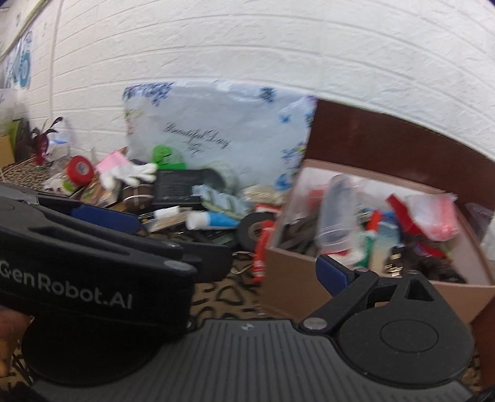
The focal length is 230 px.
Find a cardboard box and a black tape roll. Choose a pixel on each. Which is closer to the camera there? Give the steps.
Cardboard box: at (293, 292), depth ≈ 22.5 cm
Black tape roll: at (250, 226), depth ≈ 37.8 cm
Depths: 22.5 < 37.8
Closer: cardboard box
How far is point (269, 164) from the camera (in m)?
0.456
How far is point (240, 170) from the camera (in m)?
0.486
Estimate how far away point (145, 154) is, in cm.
56.4
